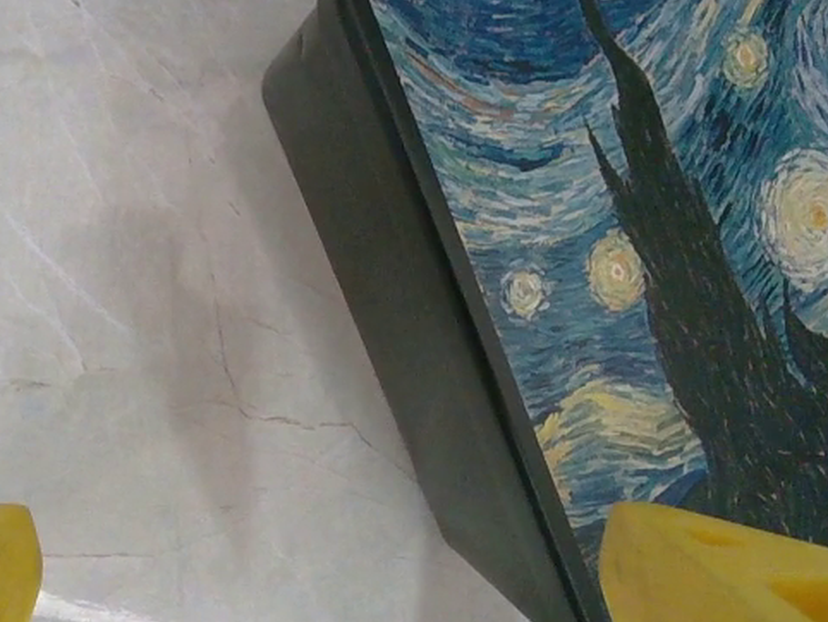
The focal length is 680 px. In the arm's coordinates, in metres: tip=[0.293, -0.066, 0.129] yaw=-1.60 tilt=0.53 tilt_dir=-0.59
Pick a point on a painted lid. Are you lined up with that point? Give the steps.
Painted lid: pixel (669, 213)
Where the gripper would land: (205, 397)
Gap right in the picture ≈ 0.085 m
Gap up in the picture ≈ 0.047 m
Picture right, in the arm's axes = (cos(yaw), sin(yaw)) = (cos(-1.60), sin(-1.60)) = (-0.029, -1.000)
Picture up, in the arm's axes = (-sin(yaw), cos(yaw)) = (1.000, -0.029)
Move = gap right × picture right + gap up × picture up = 0.085 × (-0.029, -1.000) + 0.047 × (1.000, -0.029) = (0.045, -0.086) m
Target = tip + move = (0.293, -0.066) + (0.045, -0.086) = (0.338, -0.152) m
Length of the move = √(0.045² + (-0.086)²) = 0.097 m
Lined up (within 0.02 m)? 0.097 ≥ 0.02, so no
